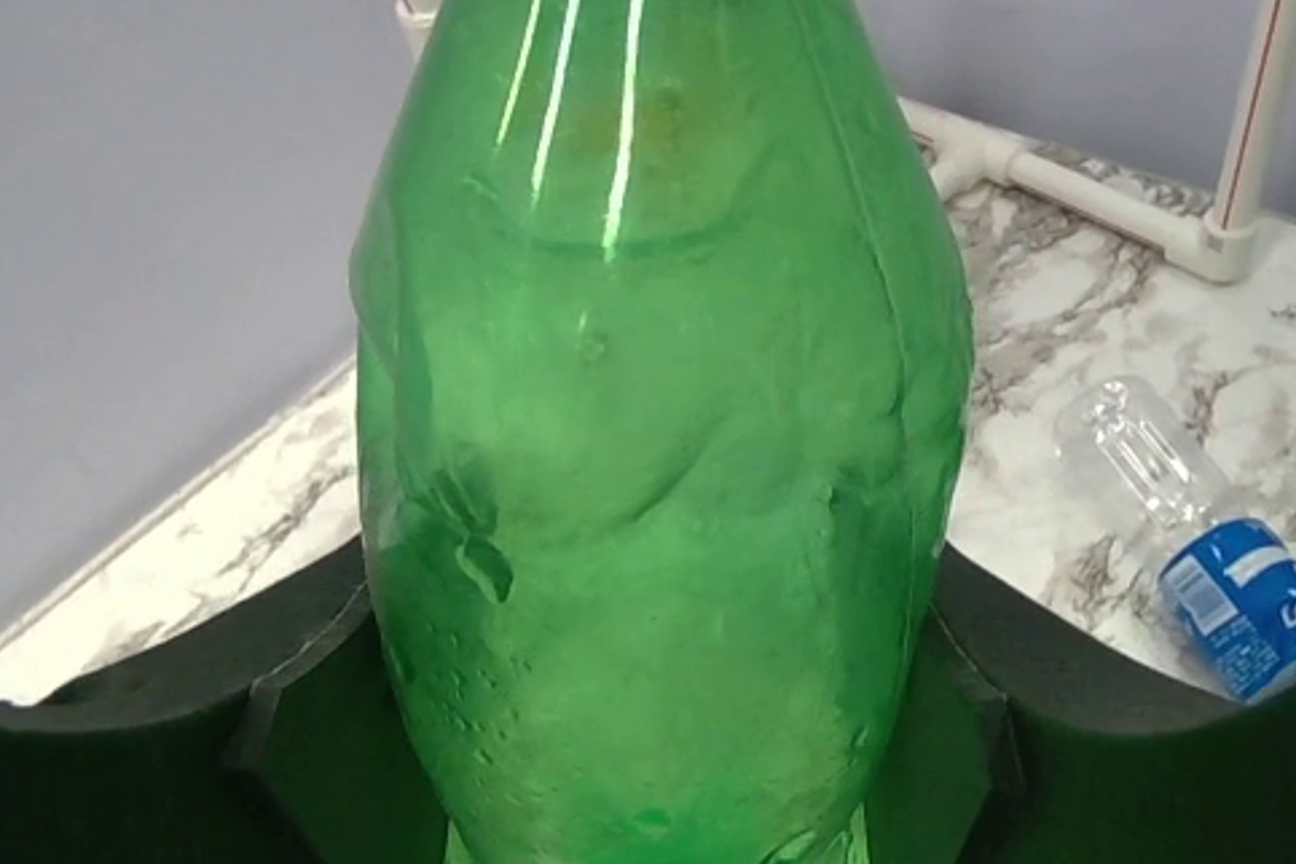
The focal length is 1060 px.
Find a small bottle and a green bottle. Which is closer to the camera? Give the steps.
Small bottle: pixel (1249, 605), depth ≈ 48.5 cm
Green bottle: pixel (664, 355), depth ≈ 7.3 cm
Depths: 7.3 < 48.5
Closer to the camera: green bottle
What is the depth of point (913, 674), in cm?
9.5
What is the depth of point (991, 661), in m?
0.082
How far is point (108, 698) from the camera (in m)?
0.070
